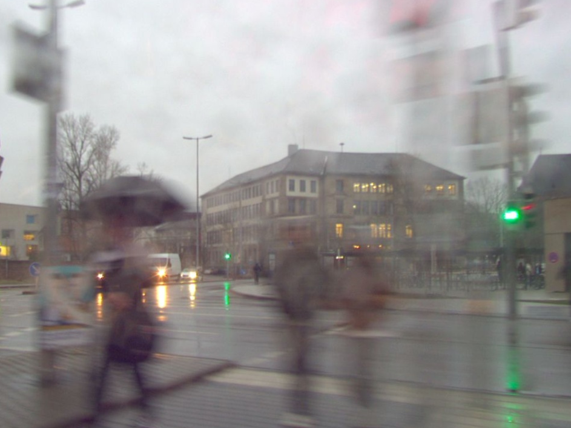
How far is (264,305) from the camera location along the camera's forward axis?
18.5 ft

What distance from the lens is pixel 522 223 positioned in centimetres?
1822

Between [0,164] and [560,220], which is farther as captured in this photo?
[0,164]

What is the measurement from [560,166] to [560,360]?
919cm

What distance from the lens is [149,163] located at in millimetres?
4689

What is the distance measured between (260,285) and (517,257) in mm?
14288

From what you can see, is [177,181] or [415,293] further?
[415,293]

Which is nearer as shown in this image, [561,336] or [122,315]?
[122,315]

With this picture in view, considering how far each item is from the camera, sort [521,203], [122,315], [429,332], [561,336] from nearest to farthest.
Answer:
[122,315], [429,332], [521,203], [561,336]

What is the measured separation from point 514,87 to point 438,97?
10.3 feet

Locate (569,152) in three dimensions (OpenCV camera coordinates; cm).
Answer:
(1342, -283, 3211)

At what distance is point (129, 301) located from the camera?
4722 millimetres

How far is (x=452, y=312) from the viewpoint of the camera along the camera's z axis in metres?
3.32

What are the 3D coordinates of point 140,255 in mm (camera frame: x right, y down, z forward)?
(-1183, 333, 4816)

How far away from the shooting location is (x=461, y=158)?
6.57 metres

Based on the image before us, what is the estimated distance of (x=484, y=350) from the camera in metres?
6.15

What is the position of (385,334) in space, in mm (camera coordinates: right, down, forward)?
(796, 963, 5120)

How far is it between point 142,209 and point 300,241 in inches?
58.0

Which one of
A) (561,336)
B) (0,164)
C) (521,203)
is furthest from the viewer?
(0,164)

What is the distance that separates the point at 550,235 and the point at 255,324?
1191 inches

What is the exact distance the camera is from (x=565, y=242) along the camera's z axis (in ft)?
105

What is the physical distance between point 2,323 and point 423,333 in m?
10.9

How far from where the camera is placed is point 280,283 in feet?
18.6
